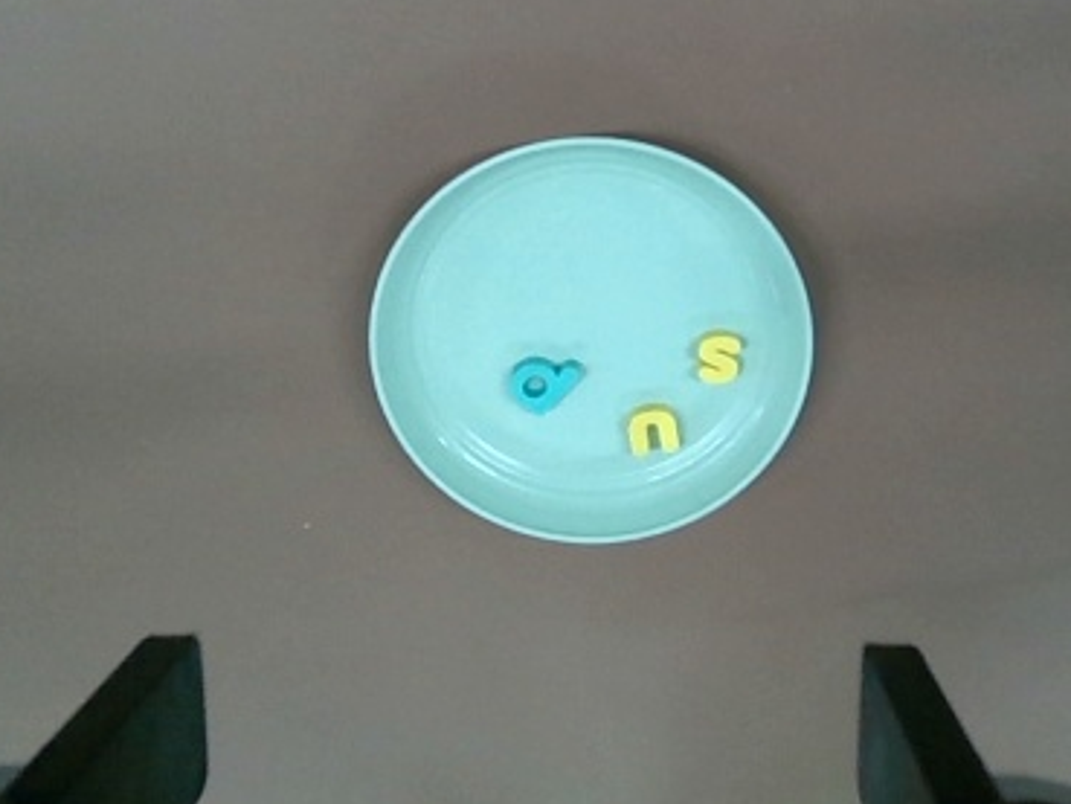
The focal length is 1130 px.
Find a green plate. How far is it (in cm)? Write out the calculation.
Location: (584, 271)
Edge pixels: (370, 341), (814, 341)
Apparent span = 814 - 370 = 444 px
True span ~ 19.9 cm
Depth = focal length * true span / apparent span = 1130 * 19.9 / 444 = 50.6 cm
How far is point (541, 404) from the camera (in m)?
0.529
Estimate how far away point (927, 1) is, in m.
0.474
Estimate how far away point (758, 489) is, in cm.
55.5
